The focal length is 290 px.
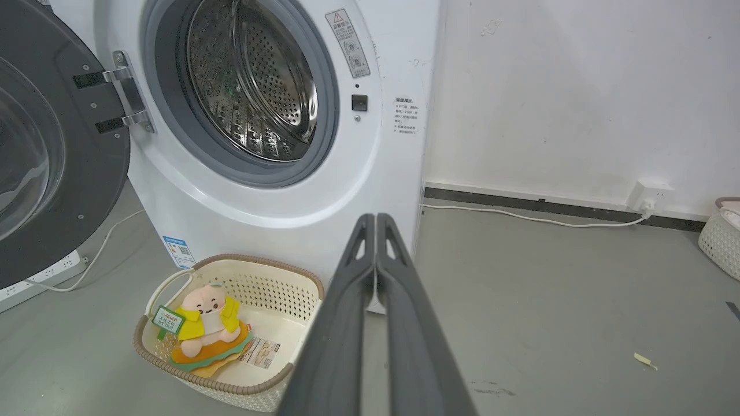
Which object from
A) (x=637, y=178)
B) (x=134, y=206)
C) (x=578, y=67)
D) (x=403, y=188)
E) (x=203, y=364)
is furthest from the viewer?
(x=134, y=206)

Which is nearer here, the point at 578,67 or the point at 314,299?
the point at 314,299

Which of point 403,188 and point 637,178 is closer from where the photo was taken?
point 403,188

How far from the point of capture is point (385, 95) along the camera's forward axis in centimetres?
35.9

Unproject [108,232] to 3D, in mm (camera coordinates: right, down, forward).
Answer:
(-869, 90, 923)

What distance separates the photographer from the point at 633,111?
28.93 inches

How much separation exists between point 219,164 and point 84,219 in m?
0.24

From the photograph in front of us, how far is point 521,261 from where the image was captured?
786 mm

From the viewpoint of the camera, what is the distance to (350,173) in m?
0.46

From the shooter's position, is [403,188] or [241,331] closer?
[403,188]

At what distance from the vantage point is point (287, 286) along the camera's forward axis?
1.981 ft

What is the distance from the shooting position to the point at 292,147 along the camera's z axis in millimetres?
505

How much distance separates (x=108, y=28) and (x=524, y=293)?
985 mm

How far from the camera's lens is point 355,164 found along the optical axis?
44.7 cm

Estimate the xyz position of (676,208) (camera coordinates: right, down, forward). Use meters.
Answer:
(0.973, 0.008, 0.843)

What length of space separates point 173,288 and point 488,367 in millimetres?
788

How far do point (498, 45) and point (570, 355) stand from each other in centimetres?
75.2

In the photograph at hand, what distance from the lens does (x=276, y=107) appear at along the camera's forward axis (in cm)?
49.0

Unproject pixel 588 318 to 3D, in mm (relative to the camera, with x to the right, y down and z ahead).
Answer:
(513, 261, 636)

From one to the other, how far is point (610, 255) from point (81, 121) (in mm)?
1236

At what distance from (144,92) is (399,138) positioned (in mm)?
451

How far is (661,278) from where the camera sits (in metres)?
0.72

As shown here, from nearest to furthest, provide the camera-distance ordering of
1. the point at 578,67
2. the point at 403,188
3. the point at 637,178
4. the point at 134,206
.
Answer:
the point at 403,188 < the point at 578,67 < the point at 637,178 < the point at 134,206
